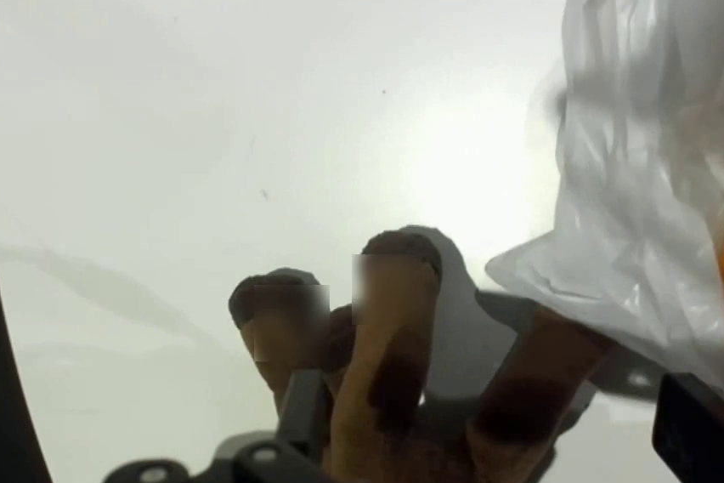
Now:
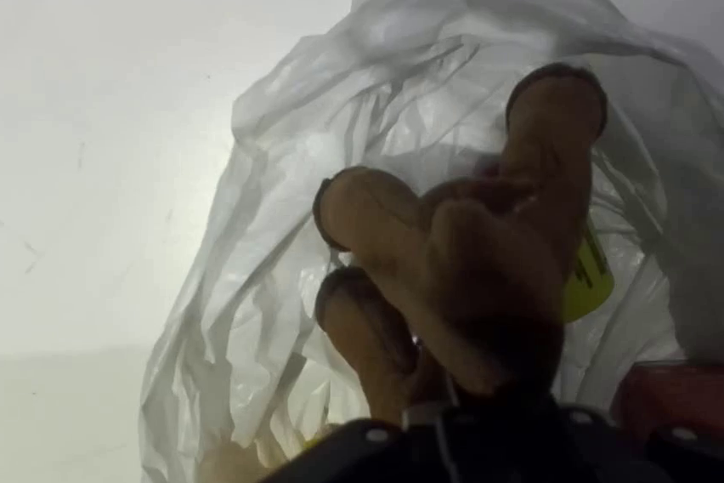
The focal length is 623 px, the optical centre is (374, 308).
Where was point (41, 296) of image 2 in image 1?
out of view
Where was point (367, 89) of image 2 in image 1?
out of view
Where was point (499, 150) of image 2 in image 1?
out of view
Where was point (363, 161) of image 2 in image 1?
out of view
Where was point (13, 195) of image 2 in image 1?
out of view
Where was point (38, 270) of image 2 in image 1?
out of view
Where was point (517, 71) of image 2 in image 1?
out of view
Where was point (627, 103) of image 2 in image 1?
out of view
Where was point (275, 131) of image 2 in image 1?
out of view
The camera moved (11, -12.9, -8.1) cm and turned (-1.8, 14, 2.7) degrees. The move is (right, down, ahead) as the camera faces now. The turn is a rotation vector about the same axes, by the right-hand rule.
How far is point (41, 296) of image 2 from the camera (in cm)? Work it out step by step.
Match in image 1: out of view, so can't triangulate
Depth ≈ 29.1 cm
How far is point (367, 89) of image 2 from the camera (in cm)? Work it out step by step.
Match in image 1: out of view, so can't triangulate
Depth ≈ 24.0 cm
